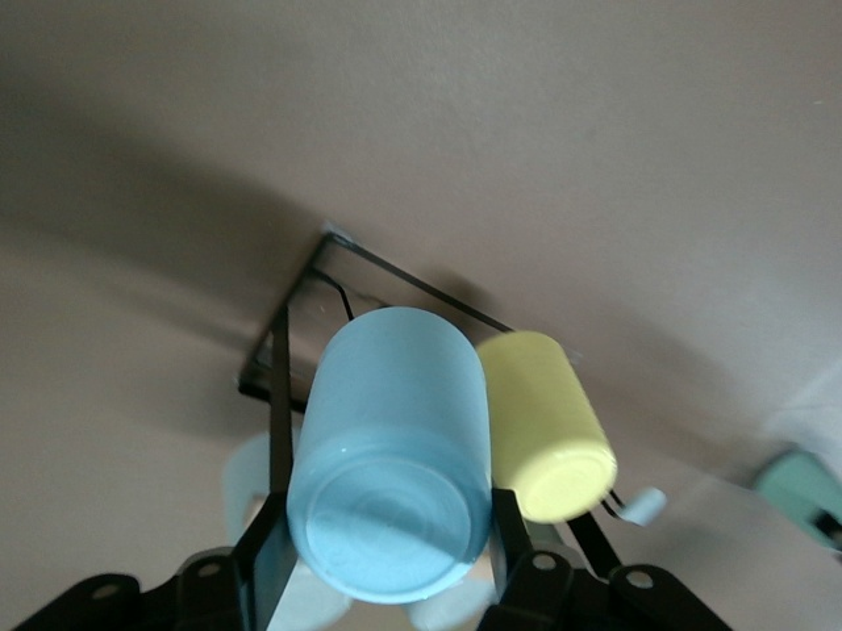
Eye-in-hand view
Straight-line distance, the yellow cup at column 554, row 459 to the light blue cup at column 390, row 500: 0.131 metres.
